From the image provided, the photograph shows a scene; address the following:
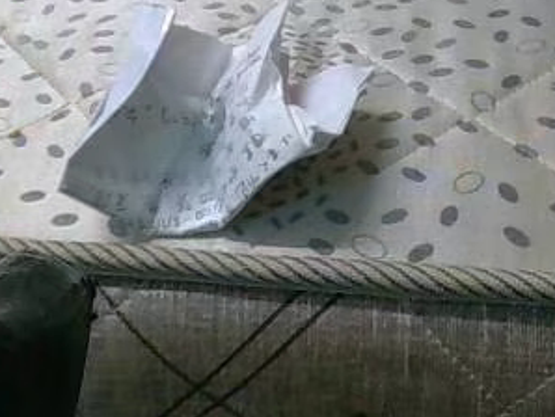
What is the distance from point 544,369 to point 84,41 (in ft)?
0.733

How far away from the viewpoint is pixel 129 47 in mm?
238

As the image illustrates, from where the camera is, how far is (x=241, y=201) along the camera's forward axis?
0.226 m

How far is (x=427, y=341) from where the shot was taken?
0.216 meters

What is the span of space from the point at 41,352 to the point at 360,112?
0.207 meters

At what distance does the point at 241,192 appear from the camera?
0.226 meters

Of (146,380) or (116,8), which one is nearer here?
(146,380)

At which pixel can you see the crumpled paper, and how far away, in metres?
[207,129], 0.238 metres

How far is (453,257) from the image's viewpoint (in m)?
0.221

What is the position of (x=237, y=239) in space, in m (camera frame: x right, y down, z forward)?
(-0.012, 0.010, 0.233)

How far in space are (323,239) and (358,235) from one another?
0.011 m

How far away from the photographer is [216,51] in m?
0.251

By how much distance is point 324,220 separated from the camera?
0.236 m

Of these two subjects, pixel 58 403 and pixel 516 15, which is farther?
pixel 516 15

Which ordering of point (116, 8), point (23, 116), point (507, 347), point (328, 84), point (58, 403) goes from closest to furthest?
point (58, 403)
point (507, 347)
point (328, 84)
point (23, 116)
point (116, 8)

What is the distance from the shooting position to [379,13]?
0.320m

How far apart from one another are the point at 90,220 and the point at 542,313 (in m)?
0.141

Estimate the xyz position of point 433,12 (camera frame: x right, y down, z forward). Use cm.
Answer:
(6.4, -8.0, 31.8)
